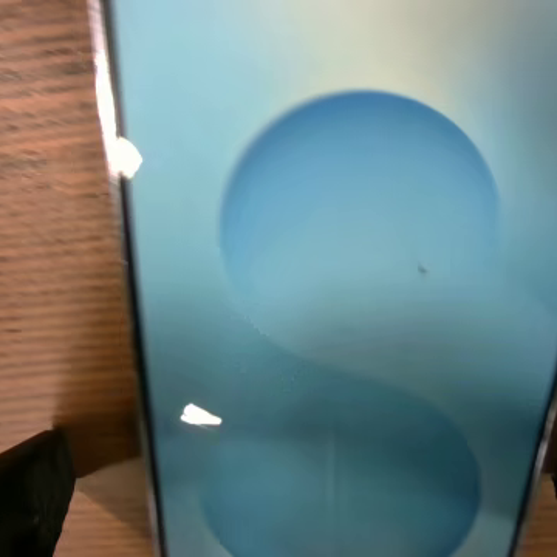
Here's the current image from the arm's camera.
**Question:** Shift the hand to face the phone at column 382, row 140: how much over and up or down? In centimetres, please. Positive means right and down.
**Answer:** 1.0, -5.8

